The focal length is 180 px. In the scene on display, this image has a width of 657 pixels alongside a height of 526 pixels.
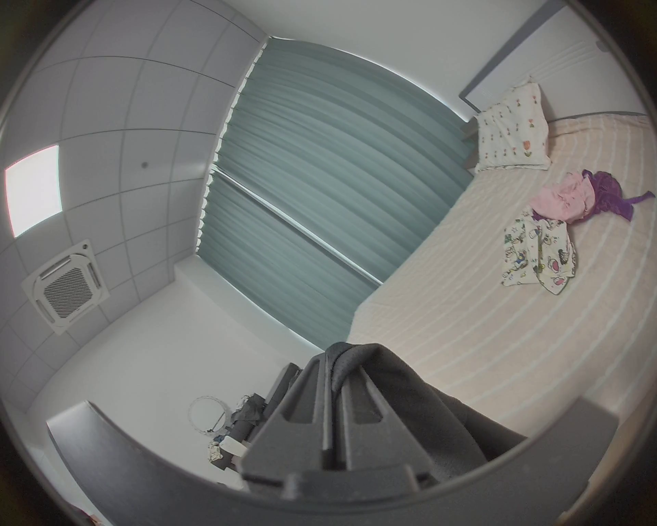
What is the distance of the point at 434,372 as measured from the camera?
1.669 feet

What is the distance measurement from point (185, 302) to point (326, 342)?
236.2 cm

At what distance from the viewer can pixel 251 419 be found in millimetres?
1489

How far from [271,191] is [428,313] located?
188.4 centimetres

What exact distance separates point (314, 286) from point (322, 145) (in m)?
1.609

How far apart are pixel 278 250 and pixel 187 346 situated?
191.4 centimetres

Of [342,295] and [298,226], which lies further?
[342,295]

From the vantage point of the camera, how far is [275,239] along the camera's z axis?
2112 mm

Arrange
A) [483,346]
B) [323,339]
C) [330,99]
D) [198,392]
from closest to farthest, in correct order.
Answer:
[483,346] < [330,99] < [198,392] < [323,339]

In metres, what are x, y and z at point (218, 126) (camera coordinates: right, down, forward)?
(-1.321, -1.646, 1.594)

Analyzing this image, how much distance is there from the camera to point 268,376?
7.447 feet

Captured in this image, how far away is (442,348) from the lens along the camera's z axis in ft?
1.798

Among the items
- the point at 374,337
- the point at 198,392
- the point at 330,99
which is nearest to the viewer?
the point at 374,337

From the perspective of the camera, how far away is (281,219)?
197.1 cm

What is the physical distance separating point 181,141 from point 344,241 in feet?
6.947

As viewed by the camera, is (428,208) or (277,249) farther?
(277,249)

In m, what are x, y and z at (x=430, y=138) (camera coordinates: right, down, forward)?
(0.906, -1.093, 1.227)

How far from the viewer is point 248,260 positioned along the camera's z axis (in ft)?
7.813

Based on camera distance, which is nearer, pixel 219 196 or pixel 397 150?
pixel 397 150

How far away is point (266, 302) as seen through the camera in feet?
8.630

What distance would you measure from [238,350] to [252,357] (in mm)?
222

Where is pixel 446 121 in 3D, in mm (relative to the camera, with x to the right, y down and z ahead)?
(1047, -1255, 1118)

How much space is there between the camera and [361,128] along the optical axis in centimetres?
135.3
